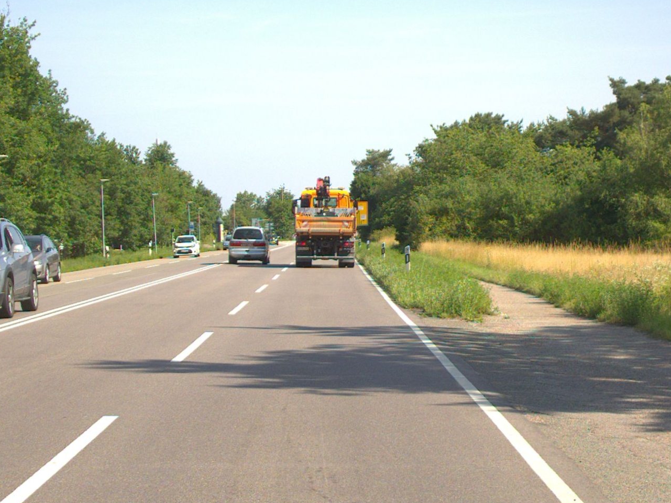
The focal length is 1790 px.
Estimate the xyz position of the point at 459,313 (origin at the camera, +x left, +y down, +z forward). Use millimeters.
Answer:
(-2213, 1105, 32158)

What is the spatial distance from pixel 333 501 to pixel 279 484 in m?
0.69

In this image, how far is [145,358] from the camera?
20.8m

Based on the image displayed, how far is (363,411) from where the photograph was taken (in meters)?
15.2

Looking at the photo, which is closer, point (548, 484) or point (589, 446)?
point (548, 484)

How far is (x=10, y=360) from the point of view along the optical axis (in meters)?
20.3

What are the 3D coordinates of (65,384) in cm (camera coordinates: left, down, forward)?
(262, 129, 1746)

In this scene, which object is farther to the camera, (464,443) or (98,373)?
(98,373)

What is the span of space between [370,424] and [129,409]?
87.7 inches

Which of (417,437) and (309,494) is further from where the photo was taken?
(417,437)

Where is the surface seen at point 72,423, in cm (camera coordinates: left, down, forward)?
(207, 134, 1413)

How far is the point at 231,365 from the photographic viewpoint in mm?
20103

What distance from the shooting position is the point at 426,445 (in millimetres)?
12810

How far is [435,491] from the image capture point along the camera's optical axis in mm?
10578

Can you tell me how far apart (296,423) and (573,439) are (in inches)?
88.4

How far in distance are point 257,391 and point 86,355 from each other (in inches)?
197

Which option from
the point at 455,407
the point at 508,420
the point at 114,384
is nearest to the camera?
the point at 508,420

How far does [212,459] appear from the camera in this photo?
39.2 feet

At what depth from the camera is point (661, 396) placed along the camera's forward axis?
1703 cm

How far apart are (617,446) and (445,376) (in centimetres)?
587

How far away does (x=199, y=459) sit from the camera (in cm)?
1194

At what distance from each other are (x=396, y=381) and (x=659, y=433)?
4.67 meters

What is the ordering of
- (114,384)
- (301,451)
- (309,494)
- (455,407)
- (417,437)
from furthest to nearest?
(114,384), (455,407), (417,437), (301,451), (309,494)
